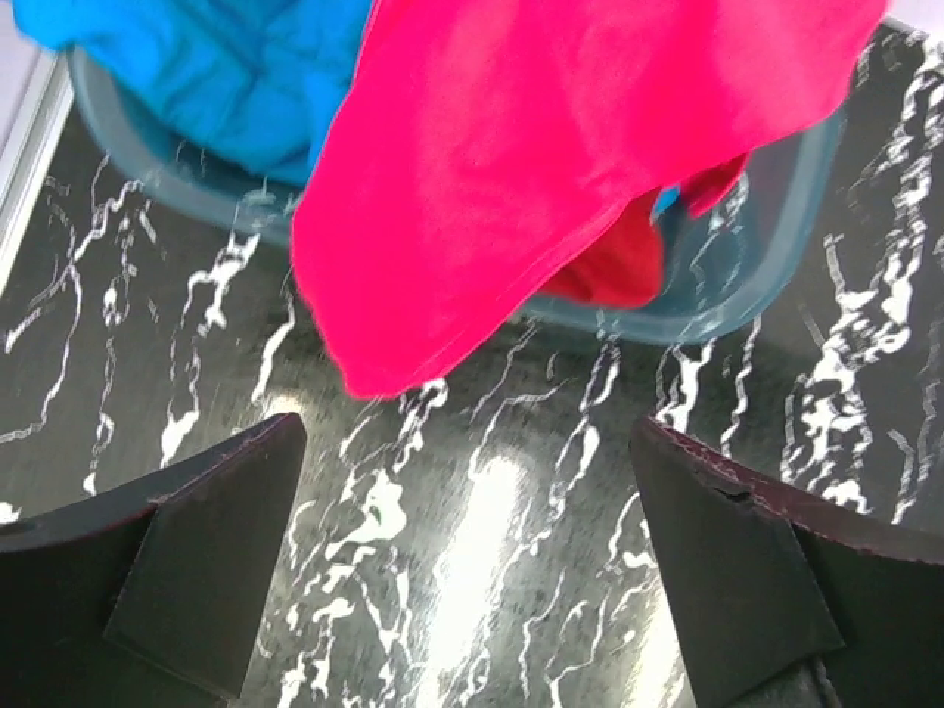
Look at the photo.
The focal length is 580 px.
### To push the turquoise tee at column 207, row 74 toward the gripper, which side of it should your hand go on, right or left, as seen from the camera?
left

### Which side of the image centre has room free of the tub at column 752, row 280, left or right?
left

